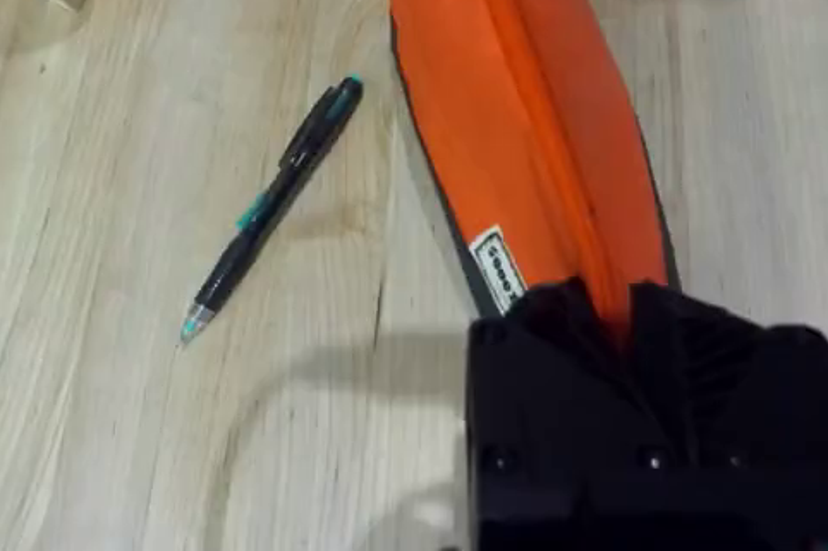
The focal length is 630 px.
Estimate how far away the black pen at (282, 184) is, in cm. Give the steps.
Actual size ≈ 14.6 cm
Opposite edges: (181, 336), (355, 77)
Size in pixels = √((355 − 181)² + (336 − 77)²) = 312 px
Distance from the camera = focal length × actual size ÷ size in pixels = 630 × 14.6 ÷ 312 = 29.5 cm
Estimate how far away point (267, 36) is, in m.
0.325
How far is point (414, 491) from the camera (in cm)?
25.7
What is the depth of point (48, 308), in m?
0.295
